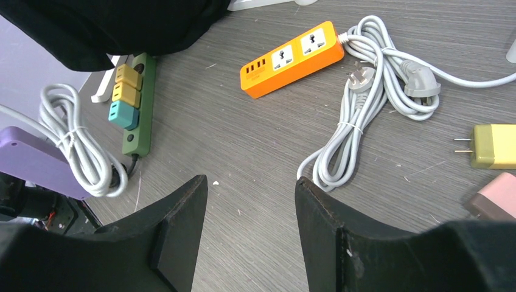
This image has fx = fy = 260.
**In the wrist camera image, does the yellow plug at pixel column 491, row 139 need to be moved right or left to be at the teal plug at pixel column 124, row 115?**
left

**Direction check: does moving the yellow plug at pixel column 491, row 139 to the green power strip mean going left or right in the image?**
left

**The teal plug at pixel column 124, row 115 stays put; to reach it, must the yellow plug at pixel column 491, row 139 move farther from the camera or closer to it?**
farther

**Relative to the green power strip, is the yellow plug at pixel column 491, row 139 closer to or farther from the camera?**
closer

